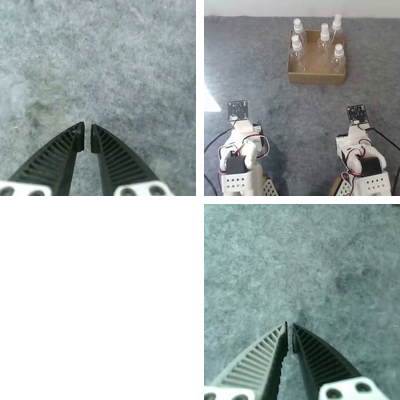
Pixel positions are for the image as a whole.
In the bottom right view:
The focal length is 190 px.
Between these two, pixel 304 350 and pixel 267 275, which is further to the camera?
pixel 267 275

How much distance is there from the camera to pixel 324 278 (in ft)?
0.54

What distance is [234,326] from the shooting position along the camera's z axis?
0.15 metres

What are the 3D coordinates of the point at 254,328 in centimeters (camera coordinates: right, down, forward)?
(-3.8, 2.1, 15.5)

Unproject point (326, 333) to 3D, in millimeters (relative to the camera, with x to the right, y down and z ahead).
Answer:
(20, 25, 153)

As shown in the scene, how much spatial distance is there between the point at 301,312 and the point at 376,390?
95 millimetres

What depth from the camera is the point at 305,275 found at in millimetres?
166

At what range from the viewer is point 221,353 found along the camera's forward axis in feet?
0.49

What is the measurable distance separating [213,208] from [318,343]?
167 millimetres

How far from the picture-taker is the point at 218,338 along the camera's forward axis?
152 mm

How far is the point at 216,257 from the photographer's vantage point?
0.17 m

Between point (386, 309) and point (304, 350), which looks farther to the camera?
point (386, 309)

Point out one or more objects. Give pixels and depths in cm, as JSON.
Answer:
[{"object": "grey felt-like table cover", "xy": [351, 285], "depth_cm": 16.4}]

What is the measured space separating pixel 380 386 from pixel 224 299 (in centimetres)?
14.2

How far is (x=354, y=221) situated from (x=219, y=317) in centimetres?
14.9

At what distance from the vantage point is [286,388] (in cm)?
14.2

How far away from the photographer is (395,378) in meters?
0.14
